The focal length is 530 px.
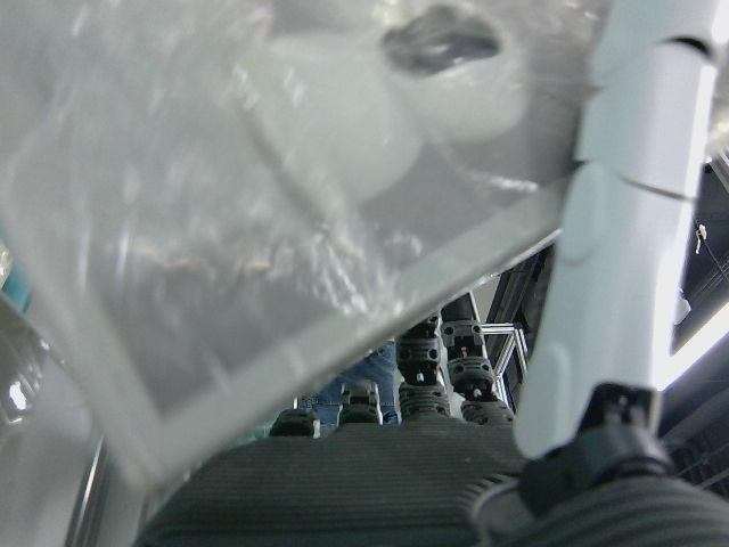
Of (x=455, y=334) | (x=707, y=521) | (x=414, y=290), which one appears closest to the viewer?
(x=707, y=521)

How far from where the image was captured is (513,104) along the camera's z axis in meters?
0.131

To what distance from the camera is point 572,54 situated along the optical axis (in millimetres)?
131

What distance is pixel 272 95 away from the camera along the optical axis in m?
0.146

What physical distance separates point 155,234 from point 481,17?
0.102 meters

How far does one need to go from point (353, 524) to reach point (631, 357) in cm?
4.7

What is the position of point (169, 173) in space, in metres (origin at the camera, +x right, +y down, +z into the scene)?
(-0.052, -0.027, 0.139)

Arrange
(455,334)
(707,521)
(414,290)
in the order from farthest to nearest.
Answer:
(455,334)
(414,290)
(707,521)

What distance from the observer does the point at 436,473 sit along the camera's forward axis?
87mm

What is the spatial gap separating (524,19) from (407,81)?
3.5 cm

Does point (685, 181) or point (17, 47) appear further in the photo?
point (17, 47)

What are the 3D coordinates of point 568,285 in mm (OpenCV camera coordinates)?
(31, 1, 82)

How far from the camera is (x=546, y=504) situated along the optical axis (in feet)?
0.247

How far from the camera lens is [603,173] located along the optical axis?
0.269 ft

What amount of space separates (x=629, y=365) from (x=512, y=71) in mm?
88

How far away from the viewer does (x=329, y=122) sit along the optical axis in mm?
139

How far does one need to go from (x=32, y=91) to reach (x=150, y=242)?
7.2 cm

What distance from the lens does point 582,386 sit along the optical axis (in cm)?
7.6

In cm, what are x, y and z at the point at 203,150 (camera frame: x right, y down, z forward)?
(-4.3, -3.4, 14.1)

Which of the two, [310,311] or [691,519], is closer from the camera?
[691,519]

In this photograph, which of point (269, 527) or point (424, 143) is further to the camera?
point (424, 143)

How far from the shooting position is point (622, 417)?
73 mm

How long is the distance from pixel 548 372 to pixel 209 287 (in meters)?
0.078
